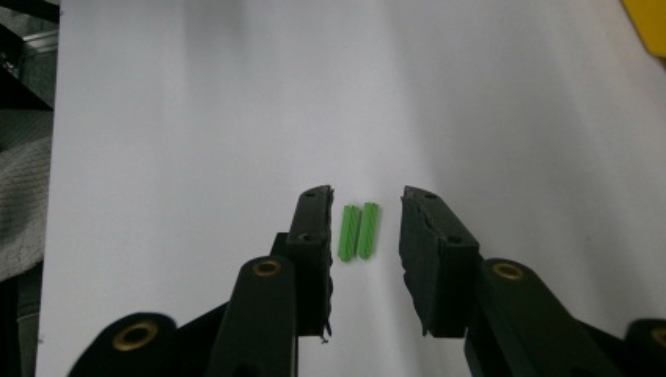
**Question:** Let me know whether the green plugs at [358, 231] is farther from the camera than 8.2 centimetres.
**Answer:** Yes

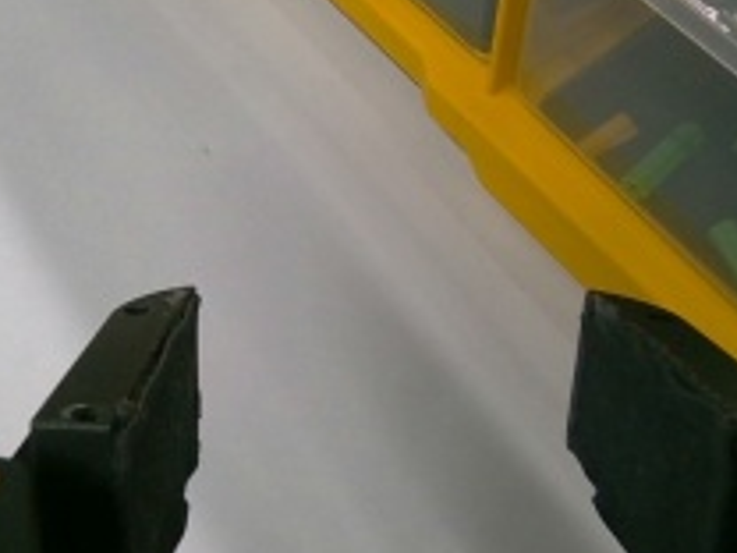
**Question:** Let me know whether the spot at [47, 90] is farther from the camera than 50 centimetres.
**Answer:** No

